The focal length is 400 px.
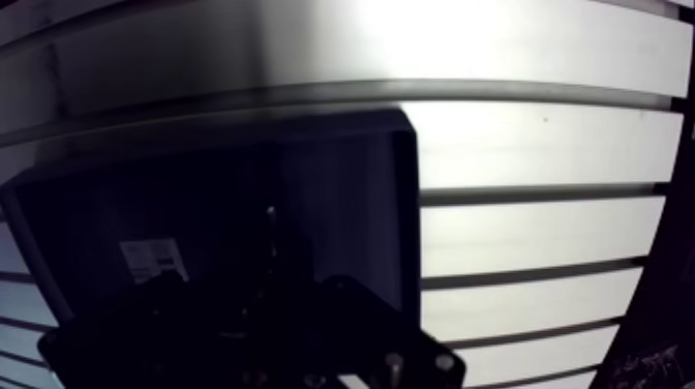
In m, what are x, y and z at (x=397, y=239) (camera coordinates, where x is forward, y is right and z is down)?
(0.182, 0.025, 0.016)

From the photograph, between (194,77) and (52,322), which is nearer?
(194,77)

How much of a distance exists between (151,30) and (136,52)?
0.013 meters

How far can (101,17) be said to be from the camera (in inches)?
5.72

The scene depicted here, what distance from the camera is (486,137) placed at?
6.52 inches

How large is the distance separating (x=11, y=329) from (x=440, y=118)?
0.368 metres

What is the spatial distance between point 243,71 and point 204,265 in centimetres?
9.7

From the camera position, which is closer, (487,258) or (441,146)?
(441,146)

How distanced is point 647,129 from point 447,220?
0.400 ft

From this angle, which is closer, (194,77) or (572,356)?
(194,77)

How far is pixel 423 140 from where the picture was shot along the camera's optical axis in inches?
6.58

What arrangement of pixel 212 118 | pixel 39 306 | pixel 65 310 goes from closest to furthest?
pixel 212 118 < pixel 65 310 < pixel 39 306

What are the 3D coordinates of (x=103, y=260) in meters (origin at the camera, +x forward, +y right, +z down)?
(0.191, -0.133, 0.031)

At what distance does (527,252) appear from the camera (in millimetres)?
192

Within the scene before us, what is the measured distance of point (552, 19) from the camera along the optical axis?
140 mm

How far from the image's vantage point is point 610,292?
0.206m

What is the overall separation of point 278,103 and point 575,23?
138 millimetres

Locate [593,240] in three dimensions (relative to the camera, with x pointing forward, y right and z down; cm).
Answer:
(18.9, 13.9, 2.0)

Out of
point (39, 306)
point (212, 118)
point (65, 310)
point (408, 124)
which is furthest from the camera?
point (39, 306)

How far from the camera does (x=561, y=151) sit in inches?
6.58

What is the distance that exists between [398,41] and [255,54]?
0.191 ft

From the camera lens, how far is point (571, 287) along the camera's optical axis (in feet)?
0.669

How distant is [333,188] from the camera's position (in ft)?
0.563
